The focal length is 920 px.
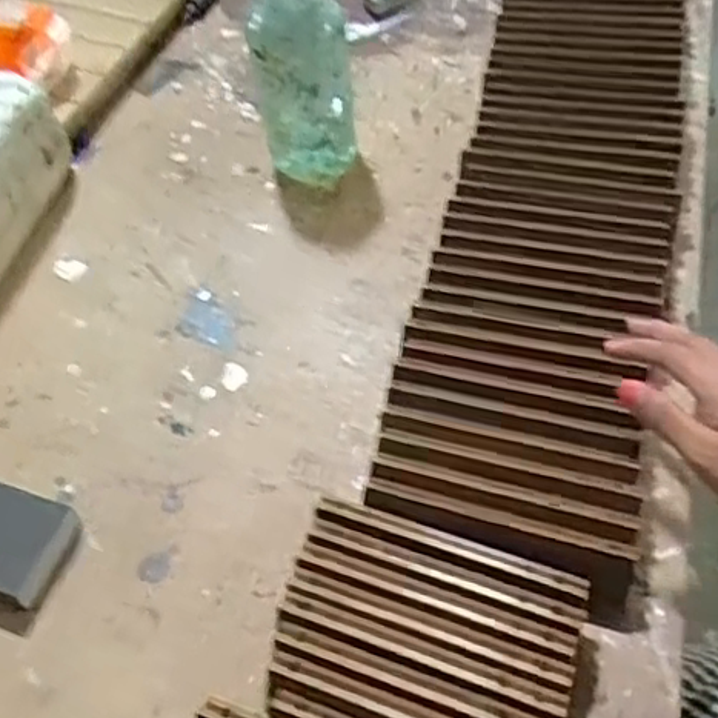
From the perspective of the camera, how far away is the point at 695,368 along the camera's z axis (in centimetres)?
52.8

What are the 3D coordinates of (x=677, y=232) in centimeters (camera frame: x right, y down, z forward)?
(25.7, -10.2, 74.0)

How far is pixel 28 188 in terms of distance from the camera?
2.702ft

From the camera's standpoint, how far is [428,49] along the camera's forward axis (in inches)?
39.63

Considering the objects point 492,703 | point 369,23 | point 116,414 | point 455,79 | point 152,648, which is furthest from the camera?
point 369,23

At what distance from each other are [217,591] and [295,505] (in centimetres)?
7.9

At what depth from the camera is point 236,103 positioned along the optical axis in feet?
3.174

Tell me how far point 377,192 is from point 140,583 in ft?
1.362

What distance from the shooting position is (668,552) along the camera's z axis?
1.910 ft

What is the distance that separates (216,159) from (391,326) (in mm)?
295

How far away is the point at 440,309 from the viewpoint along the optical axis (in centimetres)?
68.9

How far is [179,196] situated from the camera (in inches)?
34.48

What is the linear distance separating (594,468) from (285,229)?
369mm

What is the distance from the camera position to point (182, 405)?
27.72 inches

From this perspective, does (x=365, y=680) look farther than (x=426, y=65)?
No

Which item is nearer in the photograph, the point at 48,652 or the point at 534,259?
the point at 48,652

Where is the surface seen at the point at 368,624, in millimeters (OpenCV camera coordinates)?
(5, 155, 534)

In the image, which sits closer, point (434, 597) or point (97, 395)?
point (434, 597)

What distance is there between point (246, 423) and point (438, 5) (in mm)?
621

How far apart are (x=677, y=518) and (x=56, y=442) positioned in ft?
1.465

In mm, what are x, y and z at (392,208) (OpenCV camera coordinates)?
(31, -136, 828)

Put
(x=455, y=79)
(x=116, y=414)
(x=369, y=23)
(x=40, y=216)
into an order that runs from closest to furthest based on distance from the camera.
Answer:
(x=116, y=414) < (x=40, y=216) < (x=455, y=79) < (x=369, y=23)

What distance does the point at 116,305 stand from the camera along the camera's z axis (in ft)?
2.568
